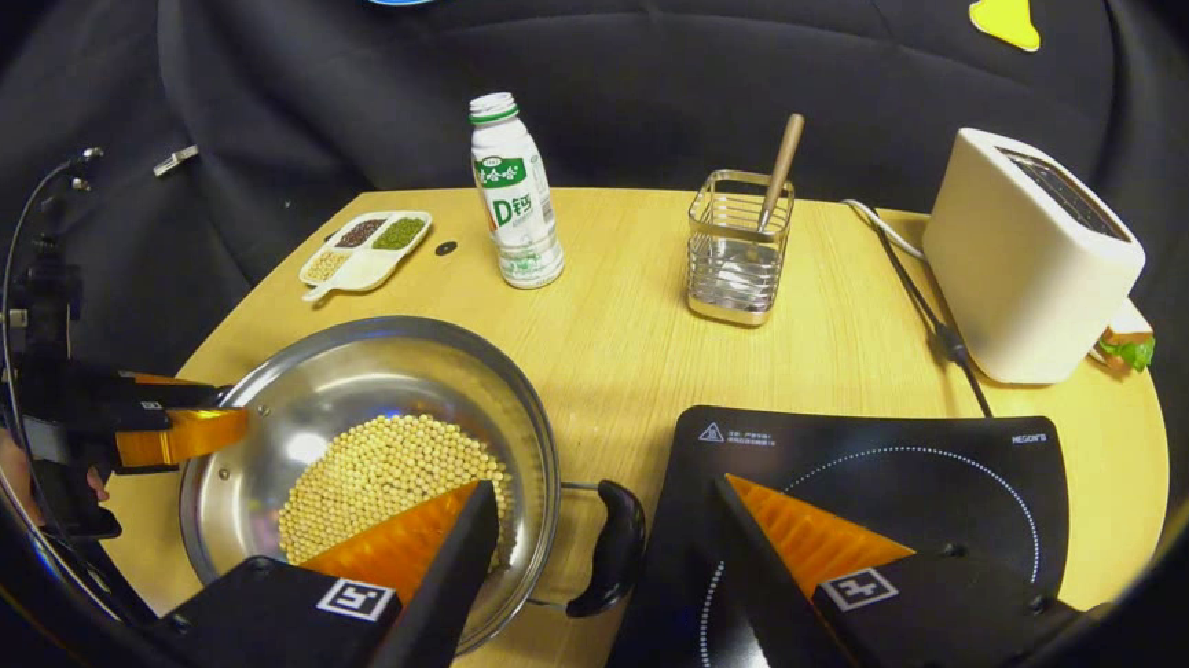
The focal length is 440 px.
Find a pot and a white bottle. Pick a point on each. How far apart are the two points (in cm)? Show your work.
Pot: at (360, 369), depth ≈ 27.5 cm
White bottle: at (514, 190), depth ≈ 36.0 cm
Gap in the image plane ≈ 18.5 cm
Depth gap = 36.0 - 27.5 = 8.5 cm
Straight-line distance = √(gap in the image plane² + depth gap²) = √(18.5² + 8.5²) = 20.4 cm
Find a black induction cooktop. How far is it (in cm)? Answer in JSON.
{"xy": [924, 465], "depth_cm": 18.3}
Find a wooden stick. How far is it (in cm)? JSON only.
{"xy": [784, 165], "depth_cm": 35.0}
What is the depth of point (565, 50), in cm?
57.0
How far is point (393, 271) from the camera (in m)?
0.482
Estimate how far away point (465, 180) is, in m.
0.736
